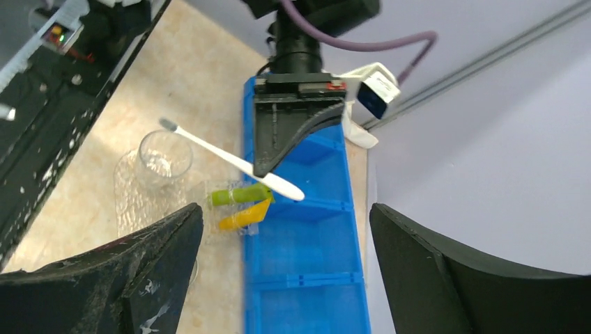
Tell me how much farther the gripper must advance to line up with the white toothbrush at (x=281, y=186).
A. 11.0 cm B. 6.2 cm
A. 11.0 cm
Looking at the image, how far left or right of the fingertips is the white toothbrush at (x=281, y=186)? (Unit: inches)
0.4 in left
